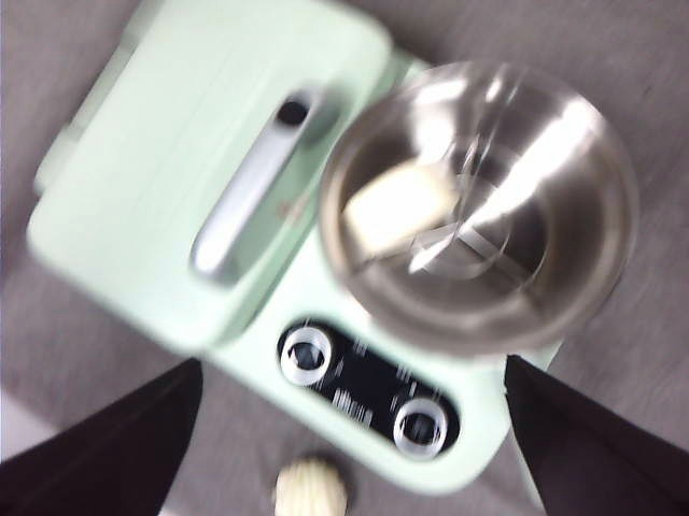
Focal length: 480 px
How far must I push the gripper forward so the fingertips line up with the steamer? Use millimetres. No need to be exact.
128 mm.
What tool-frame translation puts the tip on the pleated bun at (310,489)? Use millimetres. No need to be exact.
31 mm left, 212 mm down, 163 mm forward.
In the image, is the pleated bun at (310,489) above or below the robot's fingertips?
Below.
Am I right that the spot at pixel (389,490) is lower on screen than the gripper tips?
Yes.
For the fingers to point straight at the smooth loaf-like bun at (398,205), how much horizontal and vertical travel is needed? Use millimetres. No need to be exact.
23 mm right, 5 mm up.
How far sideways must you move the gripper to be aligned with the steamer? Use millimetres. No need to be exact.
107 mm right.
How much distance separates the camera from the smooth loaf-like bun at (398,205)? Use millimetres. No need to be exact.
255 mm.
